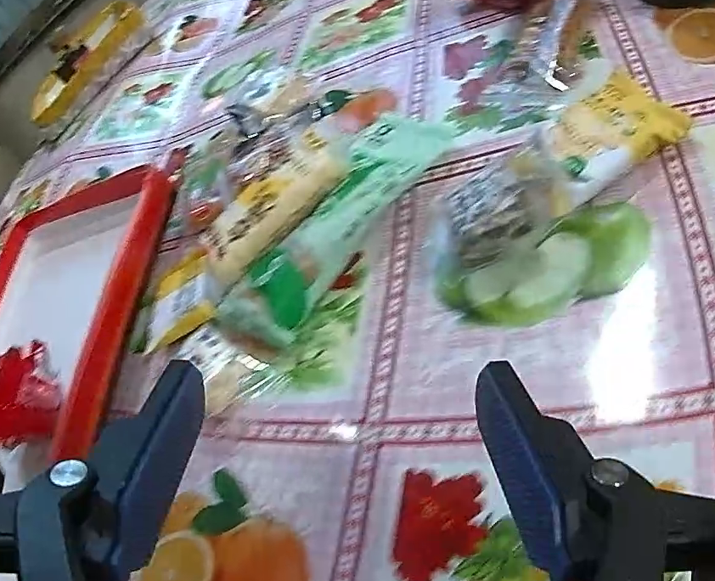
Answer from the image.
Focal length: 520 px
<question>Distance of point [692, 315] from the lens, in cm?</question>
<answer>Depth: 14.0 centimetres.</answer>
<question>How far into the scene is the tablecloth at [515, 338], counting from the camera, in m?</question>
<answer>The depth is 0.172 metres.</answer>
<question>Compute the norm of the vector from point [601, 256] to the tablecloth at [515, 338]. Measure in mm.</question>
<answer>Estimated: 42 millimetres.</answer>
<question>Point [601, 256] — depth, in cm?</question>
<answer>Estimated at 16.9 centimetres.</answer>
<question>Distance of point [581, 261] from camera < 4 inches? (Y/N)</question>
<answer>N.</answer>
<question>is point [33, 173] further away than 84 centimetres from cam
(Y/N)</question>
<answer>N.</answer>
